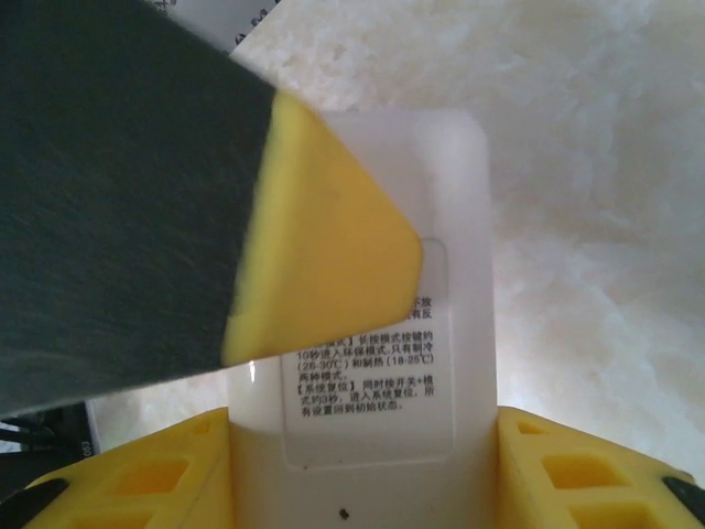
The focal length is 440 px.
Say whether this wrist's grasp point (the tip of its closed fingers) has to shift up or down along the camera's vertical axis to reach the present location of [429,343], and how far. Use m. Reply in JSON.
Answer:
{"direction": "up", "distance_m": 0.022}

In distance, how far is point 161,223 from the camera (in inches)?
1.93

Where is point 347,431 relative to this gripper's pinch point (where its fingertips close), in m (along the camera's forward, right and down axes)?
(-0.018, -0.002, -0.007)

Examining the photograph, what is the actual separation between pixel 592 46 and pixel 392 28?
0.140 meters

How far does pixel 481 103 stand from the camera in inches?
10.42

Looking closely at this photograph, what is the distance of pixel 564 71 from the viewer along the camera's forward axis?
0.807 feet

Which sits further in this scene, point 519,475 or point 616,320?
point 616,320

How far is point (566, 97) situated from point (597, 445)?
22.6 centimetres

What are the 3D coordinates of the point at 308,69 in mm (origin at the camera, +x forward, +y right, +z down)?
(347, -35, -160)

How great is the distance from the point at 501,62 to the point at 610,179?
10.3cm

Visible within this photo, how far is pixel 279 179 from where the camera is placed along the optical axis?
5.4 cm

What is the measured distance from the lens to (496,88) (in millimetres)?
263

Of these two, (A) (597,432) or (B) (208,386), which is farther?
(B) (208,386)

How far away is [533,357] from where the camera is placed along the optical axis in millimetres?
211

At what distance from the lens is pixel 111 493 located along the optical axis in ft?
0.198

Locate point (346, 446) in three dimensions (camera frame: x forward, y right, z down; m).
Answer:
(0.075, -0.001, 0.031)

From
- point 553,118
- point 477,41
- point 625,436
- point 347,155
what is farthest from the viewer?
point 477,41

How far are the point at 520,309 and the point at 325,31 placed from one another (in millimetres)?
274

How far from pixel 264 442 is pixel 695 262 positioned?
0.206m

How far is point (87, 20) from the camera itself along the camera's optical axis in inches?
1.91

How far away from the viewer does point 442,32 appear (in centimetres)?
29.5

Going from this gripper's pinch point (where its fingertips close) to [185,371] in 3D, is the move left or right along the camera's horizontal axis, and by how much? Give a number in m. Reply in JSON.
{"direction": "left", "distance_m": 0.020}

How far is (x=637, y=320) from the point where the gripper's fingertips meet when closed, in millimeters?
164

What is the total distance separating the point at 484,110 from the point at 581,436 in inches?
9.07

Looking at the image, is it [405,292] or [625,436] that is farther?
[625,436]

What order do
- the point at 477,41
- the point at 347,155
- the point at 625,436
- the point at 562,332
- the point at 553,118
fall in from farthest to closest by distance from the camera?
1. the point at 477,41
2. the point at 553,118
3. the point at 562,332
4. the point at 625,436
5. the point at 347,155

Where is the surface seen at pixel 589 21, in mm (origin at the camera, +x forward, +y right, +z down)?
(247, 137, -143)
